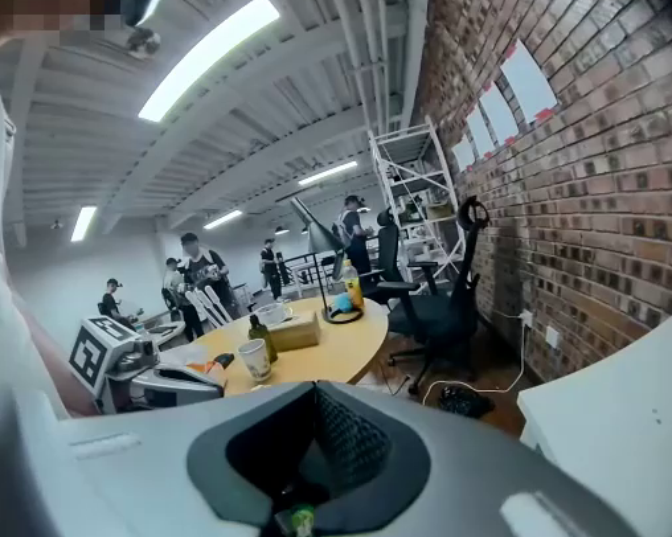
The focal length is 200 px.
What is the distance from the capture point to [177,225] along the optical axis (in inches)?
169.43

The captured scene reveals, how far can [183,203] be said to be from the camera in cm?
387.8

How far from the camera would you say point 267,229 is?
15.508 feet

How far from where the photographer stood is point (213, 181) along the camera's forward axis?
359.4cm

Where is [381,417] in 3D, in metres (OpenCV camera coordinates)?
(0.019, 0.056, 0.064)

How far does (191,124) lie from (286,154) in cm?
173.1

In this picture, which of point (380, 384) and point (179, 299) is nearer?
point (380, 384)

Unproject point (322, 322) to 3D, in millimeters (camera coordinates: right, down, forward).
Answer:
(-54, 217, 784)

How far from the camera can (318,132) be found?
3009 mm

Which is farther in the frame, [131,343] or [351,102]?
[351,102]

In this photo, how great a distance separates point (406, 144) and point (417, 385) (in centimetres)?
228.0

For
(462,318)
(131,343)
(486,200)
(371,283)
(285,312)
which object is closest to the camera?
(131,343)

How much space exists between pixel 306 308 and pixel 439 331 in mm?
778

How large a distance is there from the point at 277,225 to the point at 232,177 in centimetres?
156.2

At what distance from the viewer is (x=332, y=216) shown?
477.1cm

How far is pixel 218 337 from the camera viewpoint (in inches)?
33.40

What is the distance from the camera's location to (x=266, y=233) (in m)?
4.727

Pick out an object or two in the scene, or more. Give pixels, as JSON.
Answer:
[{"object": "ribbed white ceiling", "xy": [286, 93]}]
